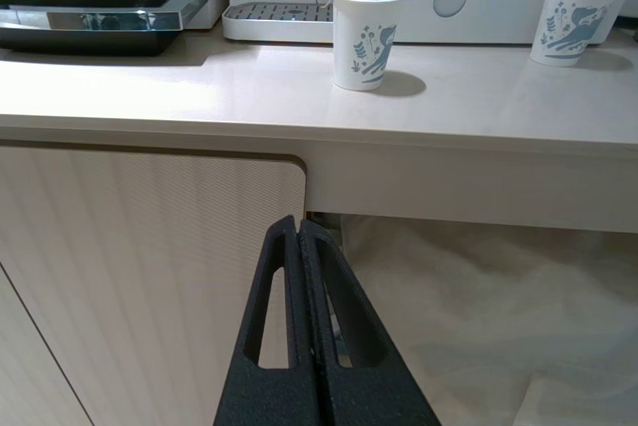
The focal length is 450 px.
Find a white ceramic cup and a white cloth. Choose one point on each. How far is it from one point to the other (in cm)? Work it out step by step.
White ceramic cup: pixel (357, 55), depth: about 45.3 cm
White cloth: pixel (540, 316), depth: about 69.8 cm
Gap across the image: about 45.8 cm
Depth gap = 69.8 - 45.3 = 24.5 cm
Total distance = sqrt(gap across the image^2 + depth gap^2) = sqrt(45.8^2 + 24.5^2) = 51.9 cm
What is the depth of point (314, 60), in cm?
55.1
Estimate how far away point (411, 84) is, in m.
0.494
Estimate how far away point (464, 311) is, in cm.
71.8
